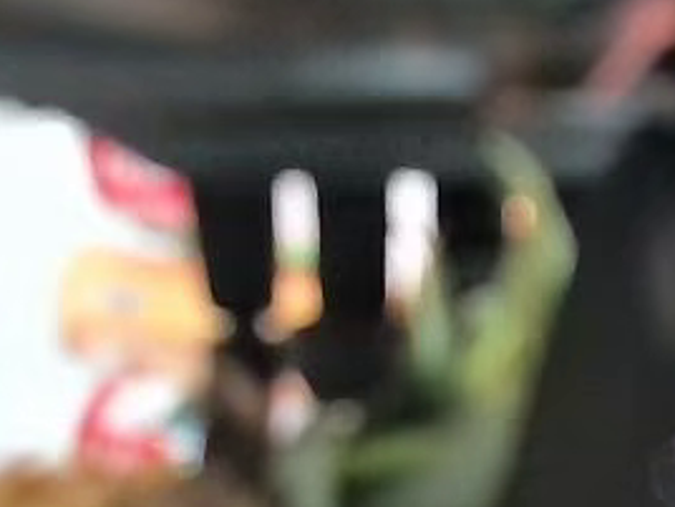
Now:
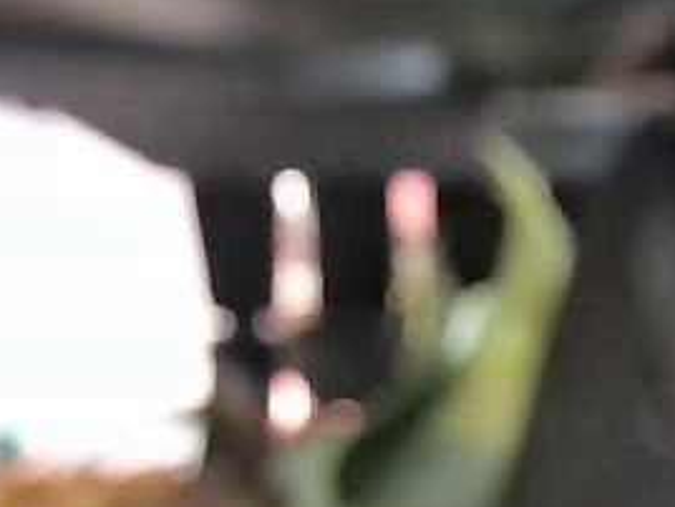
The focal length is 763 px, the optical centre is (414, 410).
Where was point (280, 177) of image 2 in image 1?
on the gripper
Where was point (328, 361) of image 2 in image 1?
moved
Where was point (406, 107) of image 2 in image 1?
on the gripper
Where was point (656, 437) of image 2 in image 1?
on the gripper
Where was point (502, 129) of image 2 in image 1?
on the gripper
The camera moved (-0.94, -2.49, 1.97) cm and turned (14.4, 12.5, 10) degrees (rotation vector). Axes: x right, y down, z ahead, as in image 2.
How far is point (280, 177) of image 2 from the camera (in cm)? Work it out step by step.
In image 1: it moves with the camera, so can't triangulate
Estimated depth ~ 7.6 cm
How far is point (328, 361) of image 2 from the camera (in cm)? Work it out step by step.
In image 1: it moved, so can't triangulate
Estimated depth ~ 11.5 cm
